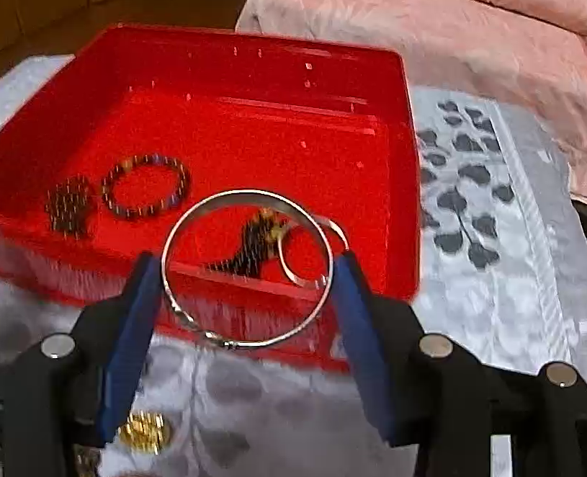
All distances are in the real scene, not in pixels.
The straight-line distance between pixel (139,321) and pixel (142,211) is 19.3cm.
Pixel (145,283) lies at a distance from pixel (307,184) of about 21.5cm.
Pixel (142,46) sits 33.5cm from the camera.
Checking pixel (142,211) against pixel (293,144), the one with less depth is pixel (142,211).
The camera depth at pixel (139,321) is 9.4cm.
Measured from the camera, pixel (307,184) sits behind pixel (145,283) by 20.4cm.
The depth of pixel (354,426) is 19.9cm.
